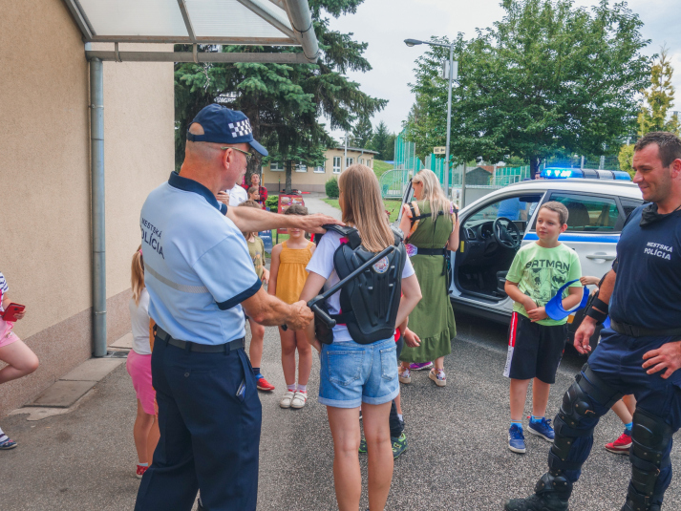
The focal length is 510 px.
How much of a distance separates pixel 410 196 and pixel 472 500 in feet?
17.7

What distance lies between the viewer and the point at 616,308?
2598 millimetres

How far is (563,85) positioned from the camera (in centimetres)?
1681

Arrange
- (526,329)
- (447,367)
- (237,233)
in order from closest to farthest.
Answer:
(237,233)
(526,329)
(447,367)

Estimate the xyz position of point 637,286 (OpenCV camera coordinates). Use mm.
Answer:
(1459, 150, 2491)

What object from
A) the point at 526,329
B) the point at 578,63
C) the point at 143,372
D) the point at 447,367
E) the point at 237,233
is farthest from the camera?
the point at 578,63

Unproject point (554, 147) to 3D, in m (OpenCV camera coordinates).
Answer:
(7.42, -3.74, 17.65)

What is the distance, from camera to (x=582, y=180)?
512cm

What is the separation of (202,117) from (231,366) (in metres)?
1.04

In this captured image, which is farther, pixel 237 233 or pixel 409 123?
pixel 409 123

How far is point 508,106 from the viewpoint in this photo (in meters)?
17.9

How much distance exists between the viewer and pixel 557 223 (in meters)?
3.50

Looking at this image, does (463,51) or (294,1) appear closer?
(294,1)

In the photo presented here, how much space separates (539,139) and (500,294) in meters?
13.5

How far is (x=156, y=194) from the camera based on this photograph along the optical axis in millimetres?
2172

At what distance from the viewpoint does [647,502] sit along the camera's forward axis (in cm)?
237

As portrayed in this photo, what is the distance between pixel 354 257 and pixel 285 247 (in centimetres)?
187

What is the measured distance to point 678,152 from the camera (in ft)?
7.94

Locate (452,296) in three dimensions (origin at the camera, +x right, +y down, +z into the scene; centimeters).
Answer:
(134, 49, 610)

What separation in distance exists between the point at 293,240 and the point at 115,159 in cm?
288

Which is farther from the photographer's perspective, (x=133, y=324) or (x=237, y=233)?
(x=133, y=324)

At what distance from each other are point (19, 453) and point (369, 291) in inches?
108

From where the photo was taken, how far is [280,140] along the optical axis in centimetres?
1570
